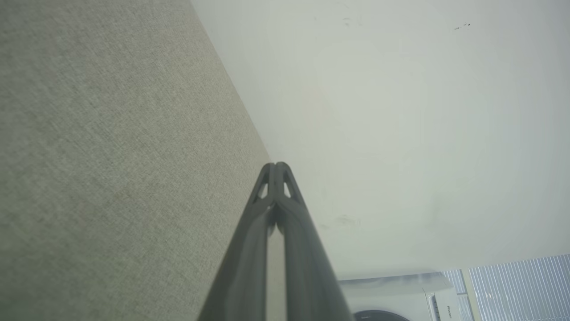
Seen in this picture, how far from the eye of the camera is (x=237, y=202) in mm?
284

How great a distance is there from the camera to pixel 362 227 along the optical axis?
3.011 feet

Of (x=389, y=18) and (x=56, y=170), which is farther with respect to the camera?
(x=389, y=18)

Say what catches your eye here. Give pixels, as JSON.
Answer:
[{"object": "white appliance", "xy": [401, 294]}]

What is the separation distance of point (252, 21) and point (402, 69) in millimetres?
400

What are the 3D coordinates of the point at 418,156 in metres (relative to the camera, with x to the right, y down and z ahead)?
(0.433, 0.012, 0.699)

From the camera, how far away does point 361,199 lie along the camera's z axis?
2.725 ft

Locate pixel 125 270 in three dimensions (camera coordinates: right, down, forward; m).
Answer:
(-0.109, 0.081, 0.144)

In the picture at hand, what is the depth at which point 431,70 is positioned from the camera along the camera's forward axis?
21.79 inches

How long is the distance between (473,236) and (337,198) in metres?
0.594

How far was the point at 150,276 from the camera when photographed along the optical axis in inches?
6.23

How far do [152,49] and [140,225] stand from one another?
16.7 cm

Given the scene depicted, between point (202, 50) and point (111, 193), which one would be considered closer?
point (111, 193)

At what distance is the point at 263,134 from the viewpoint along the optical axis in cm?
70.5

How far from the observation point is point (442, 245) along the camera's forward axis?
0.920 m

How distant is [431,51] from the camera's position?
0.529 meters

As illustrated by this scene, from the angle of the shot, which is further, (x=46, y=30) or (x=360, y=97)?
(x=360, y=97)

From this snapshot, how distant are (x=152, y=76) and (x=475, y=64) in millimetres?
708
